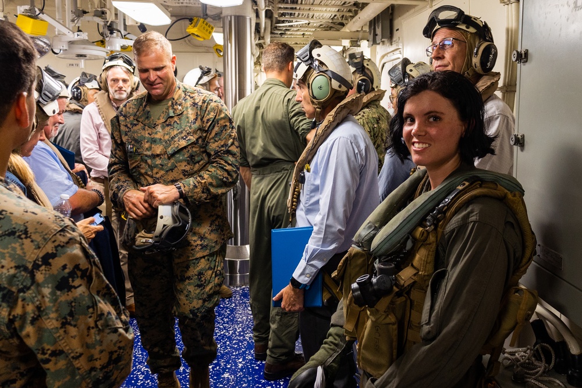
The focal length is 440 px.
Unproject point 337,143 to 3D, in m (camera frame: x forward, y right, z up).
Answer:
(2.04, 0.21, 0.23)

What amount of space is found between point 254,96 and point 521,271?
2320mm

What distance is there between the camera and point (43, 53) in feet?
9.55

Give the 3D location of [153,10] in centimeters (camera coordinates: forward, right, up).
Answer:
(436, -135, 180)

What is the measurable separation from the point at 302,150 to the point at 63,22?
4656mm

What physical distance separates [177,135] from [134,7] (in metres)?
2.52

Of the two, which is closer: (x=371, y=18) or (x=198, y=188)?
(x=198, y=188)

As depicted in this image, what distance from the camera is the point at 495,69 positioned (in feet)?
13.2

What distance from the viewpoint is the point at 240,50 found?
4258 millimetres

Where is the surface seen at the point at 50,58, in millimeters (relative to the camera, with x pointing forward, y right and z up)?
(10016, -5405, 3053)

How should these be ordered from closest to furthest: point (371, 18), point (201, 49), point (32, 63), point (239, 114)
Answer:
point (32, 63), point (239, 114), point (371, 18), point (201, 49)

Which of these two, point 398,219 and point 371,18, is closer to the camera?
point 398,219

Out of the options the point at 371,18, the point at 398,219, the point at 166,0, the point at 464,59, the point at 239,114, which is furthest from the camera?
the point at 371,18

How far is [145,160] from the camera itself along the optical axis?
2.47 meters

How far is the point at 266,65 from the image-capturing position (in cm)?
332

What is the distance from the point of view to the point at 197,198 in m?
2.37

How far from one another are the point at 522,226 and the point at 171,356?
2.06 meters

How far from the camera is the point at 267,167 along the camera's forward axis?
10.3 ft

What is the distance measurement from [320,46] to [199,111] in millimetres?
762

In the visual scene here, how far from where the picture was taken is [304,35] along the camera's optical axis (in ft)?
31.2

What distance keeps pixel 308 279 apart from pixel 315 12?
19.4ft

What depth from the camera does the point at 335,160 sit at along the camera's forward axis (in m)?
2.03

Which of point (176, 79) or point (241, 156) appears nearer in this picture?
point (176, 79)
